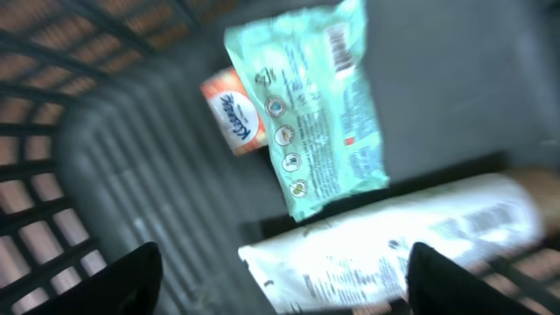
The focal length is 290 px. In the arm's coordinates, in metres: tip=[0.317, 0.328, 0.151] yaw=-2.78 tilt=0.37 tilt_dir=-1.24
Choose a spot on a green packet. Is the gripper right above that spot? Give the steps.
Green packet: pixel (296, 51)
Where the gripper would land: (279, 187)
Offset right in the picture ≈ 0.008 m
Offset up in the picture ≈ 0.087 m
Picture right, in the arm's axes = (cos(yaw), sin(yaw)) = (cos(-2.78), sin(-2.78)) = (-0.935, -0.354)
Picture up, in the arm's axes = (-sin(yaw), cos(yaw)) = (0.354, -0.935)
Move = offset right × picture right + offset up × picture up = 0.008 × (-0.935, -0.354) + 0.087 × (0.354, -0.935) = (0.023, -0.084) m
Goal = tip + move = (0.317, 0.328) + (0.023, -0.084) = (0.340, 0.244) m
Length of the move = √(0.023² + (-0.084)²) = 0.087 m
Lined up (within 0.02 m)? 0.087 ≥ 0.02, so no
